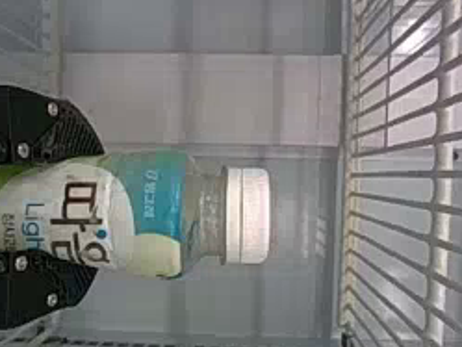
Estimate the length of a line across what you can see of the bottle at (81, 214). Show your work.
Real size ~ 3.9 cm
Edge pixels: (81, 158), (81, 262)
Apparent size = 262 - 158 = 104 px
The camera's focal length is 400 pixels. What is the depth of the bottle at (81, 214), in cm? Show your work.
Distance = focal length * real size / apparent size = 400 * 3.9 / 104 = 15.0 cm
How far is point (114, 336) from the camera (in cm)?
39.2
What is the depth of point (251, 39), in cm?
38.2
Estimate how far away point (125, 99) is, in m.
0.379
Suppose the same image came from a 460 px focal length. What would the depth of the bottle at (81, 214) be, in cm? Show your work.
Distance = focal length * real size / apparent size = 460 * 3.9 / 104 = 17.2 cm
